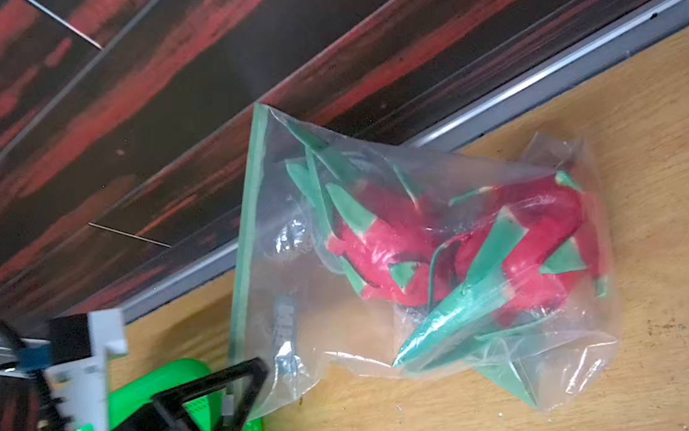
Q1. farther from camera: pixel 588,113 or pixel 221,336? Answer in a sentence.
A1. It's pixel 221,336.

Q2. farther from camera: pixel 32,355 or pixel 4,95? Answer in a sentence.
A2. It's pixel 4,95.

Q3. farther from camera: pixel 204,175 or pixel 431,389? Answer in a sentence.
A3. It's pixel 204,175.

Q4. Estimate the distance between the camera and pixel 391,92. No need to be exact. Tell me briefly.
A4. 43 centimeters, roughly.

